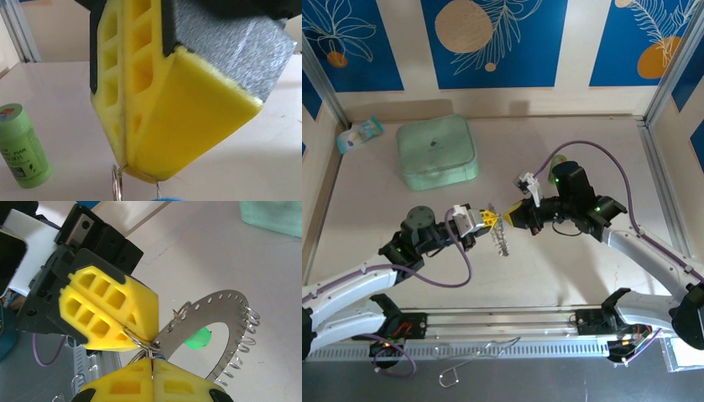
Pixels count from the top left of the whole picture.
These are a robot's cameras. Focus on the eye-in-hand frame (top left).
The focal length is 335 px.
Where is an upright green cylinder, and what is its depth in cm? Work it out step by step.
Location: (19, 145)
Edges: (0, 107), (39, 185)
Apparent size = √((39 − 0)² + (185 − 107)²) = 87 px
Real size ≈ 11.6 cm
Depth = focal length × real size / apparent size = 335 × 11.6 / 87 = 44.7 cm
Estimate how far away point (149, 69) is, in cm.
9.8
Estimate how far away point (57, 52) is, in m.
0.876
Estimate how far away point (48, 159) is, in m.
0.490
